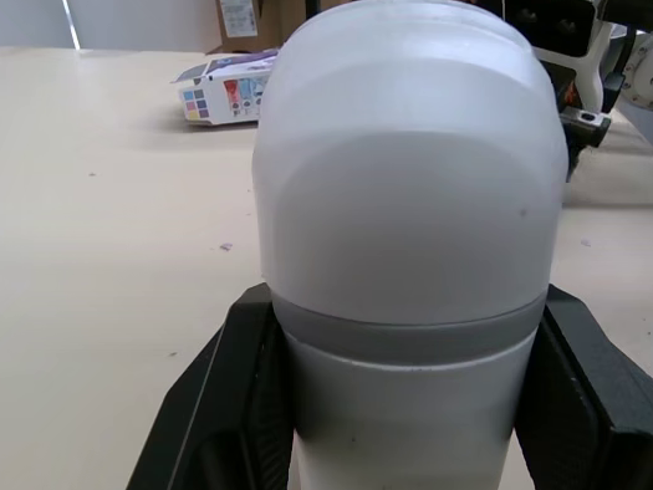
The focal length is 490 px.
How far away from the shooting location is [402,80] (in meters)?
0.063

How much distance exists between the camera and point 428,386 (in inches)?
2.60

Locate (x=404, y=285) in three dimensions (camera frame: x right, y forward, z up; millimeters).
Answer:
(10, 62, -5)

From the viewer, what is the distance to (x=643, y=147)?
1.246 feet

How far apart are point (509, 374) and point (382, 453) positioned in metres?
0.023

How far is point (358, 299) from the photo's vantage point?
64 mm

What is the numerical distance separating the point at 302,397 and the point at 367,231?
31 millimetres

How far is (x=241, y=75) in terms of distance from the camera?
0.370 m

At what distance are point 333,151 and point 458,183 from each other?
0.016 m

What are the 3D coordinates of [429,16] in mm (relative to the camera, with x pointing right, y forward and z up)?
(15, 72, 34)

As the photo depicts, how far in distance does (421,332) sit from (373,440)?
2.2cm

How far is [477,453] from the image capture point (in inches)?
3.00

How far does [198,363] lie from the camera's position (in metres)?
0.067

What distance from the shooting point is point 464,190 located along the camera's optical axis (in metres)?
0.060

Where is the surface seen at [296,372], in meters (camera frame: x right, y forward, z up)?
(-0.004, 0.075, -0.020)

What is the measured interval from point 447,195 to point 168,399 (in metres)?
0.044

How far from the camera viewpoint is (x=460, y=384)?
6.6 cm

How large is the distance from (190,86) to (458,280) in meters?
0.349
